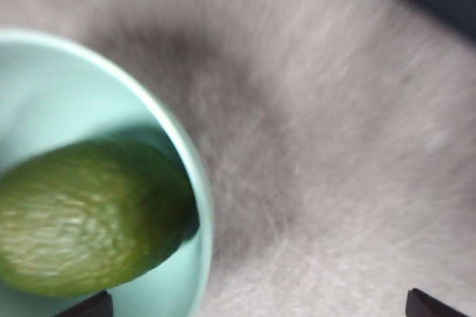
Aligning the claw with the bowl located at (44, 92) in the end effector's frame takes eight centimetres to the left and six centimetres up.
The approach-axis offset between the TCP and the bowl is five centimetres.
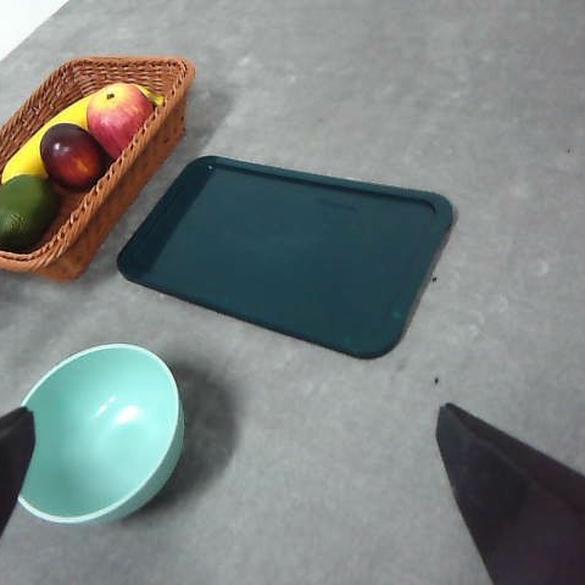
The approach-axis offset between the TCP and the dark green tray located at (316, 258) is thirty-three centimetres.
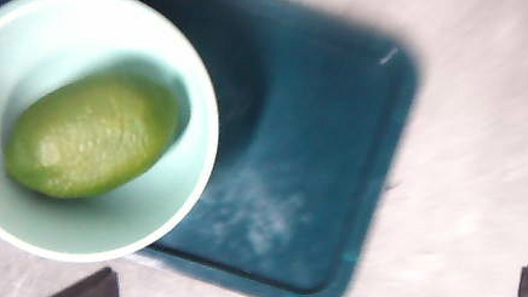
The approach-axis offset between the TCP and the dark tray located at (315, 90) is nineteen centimetres.
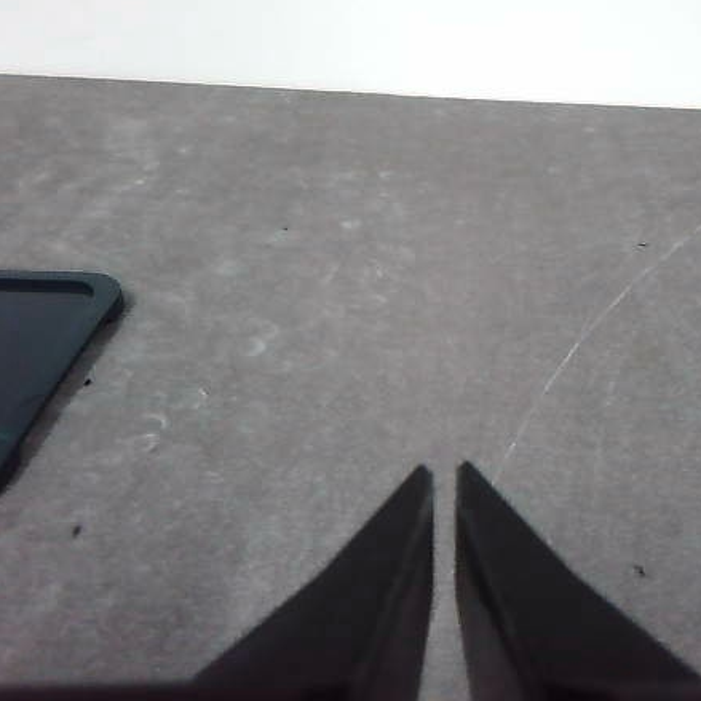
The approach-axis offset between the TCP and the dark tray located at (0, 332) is twenty-one centimetres.
